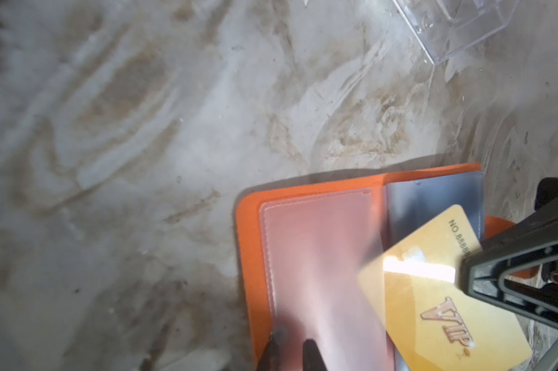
<question>If I wanted my jaws lined up with the gold credit card near [444, 319], how far would I slide sideways?
A. 73 millimetres left
B. 73 millimetres right</question>
<answer>B</answer>
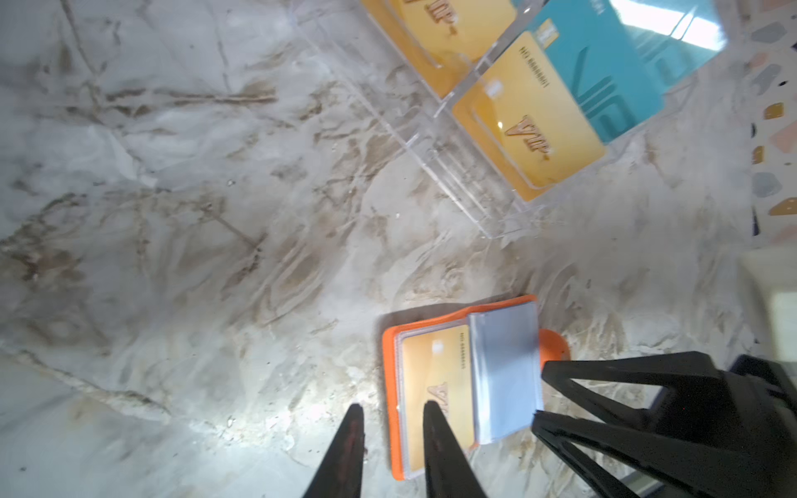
<question>If I wanted my jaws lined up with the gold credit card near [431, 370], how far would I slide sideways?
A. 28 millimetres right
B. 28 millimetres left</question>
<answer>A</answer>
